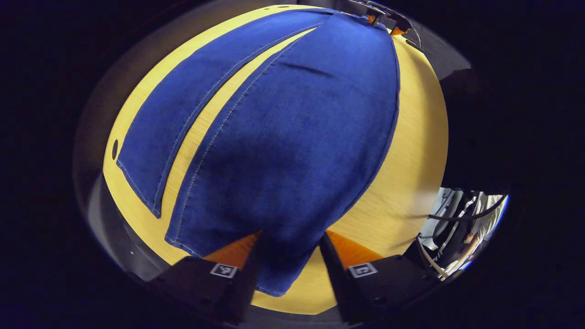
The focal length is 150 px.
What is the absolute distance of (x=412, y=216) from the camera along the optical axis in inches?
5.16

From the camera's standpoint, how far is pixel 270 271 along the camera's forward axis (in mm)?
120

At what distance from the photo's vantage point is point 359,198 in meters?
0.13

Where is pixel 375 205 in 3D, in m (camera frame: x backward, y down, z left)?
(-0.133, 0.046, -0.089)

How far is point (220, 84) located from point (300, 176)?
17.3 cm

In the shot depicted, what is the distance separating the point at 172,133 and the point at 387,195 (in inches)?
10.80

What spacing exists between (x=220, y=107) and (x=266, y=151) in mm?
87

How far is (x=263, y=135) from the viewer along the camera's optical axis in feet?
0.44

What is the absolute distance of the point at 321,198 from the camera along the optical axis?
129 mm

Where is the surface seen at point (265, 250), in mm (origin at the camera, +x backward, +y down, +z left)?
(-124, 95, 27)

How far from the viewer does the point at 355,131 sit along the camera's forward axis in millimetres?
134

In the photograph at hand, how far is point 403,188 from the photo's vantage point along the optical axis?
13.4cm

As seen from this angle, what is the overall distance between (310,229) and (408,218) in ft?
0.43

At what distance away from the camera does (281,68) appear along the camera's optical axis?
141 mm

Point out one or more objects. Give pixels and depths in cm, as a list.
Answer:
- blue denim jeans [293, 137]: 13.3 cm
- yellow wooden table [411, 159]: 13.6 cm
